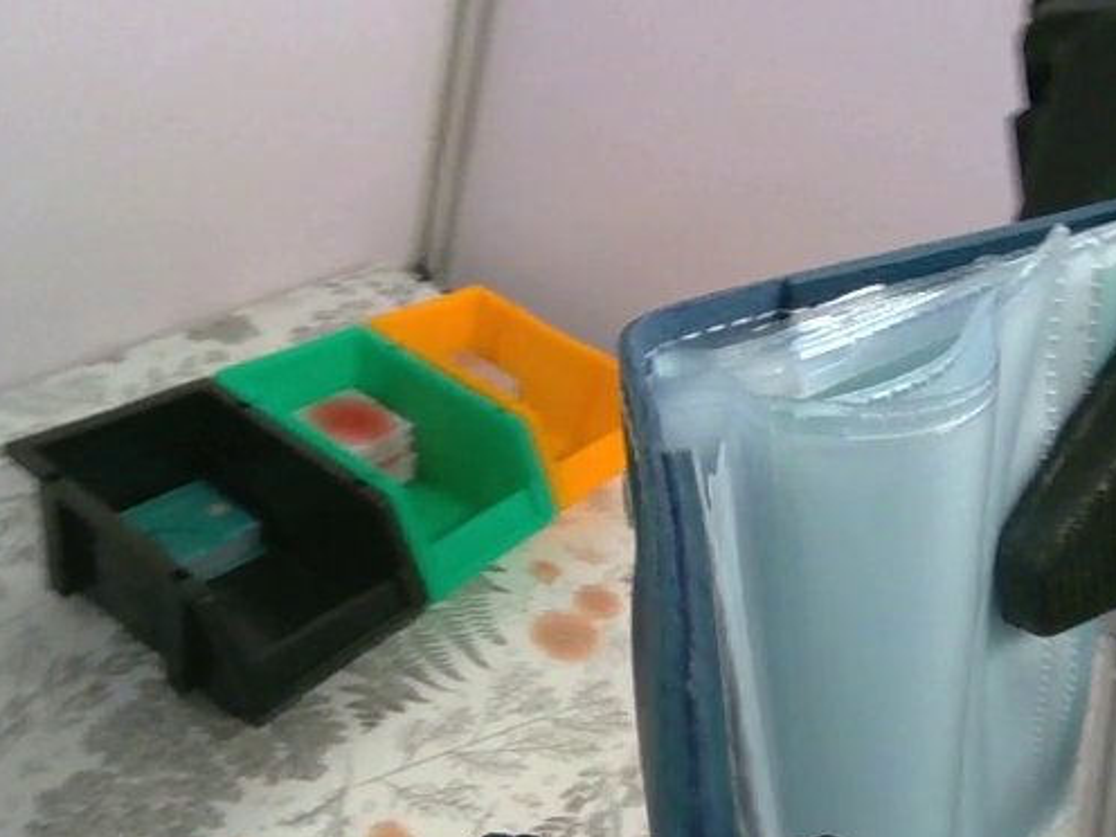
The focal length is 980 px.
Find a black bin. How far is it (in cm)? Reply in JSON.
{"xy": [232, 651], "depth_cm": 43.8}
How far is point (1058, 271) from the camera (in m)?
0.102
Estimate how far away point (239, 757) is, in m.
0.462
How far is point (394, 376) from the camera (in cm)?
63.7
